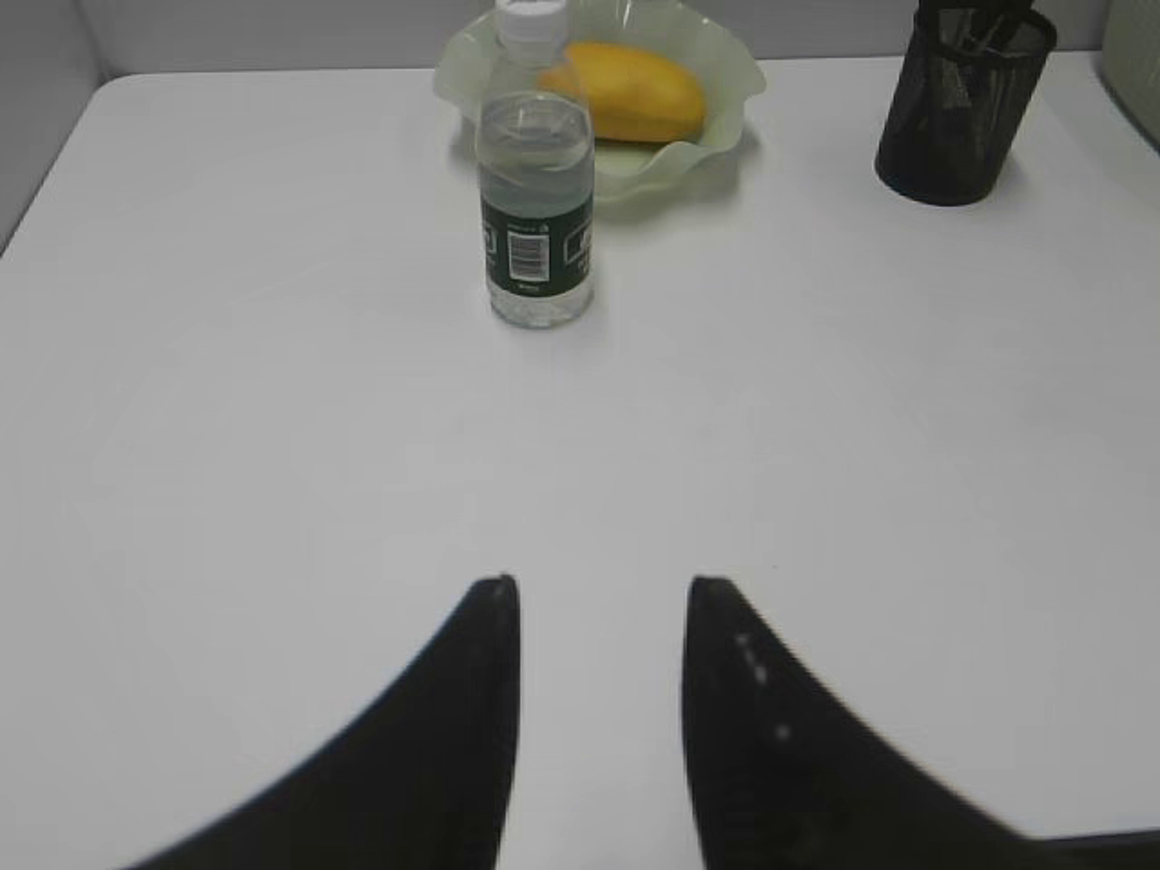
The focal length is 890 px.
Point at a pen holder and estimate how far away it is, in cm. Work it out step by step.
Pixel: (956, 100)
Opposite edges: (898, 80), (1022, 114)
Size in the image = √((1022 - 898)² + (114 - 80)²) = 129 px
Real size ≈ 7.4 cm
Depth = focal length · real size / size in the image = 890 · 7.4 / 129 = 51.1 cm
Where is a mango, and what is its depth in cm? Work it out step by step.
Pixel: (631, 96)
Opposite edges: (620, 142), (626, 48)
Size in the image = √((626 - 620)² + (142 - 48)²) = 94 px
Real size ≈ 6.0 cm
Depth = focal length · real size / size in the image = 890 · 6.0 / 94 = 56.8 cm
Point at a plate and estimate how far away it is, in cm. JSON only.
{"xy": [715, 135], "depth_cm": 58.2}
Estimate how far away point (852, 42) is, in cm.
69.4
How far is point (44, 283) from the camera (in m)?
0.523
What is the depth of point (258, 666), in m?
0.365
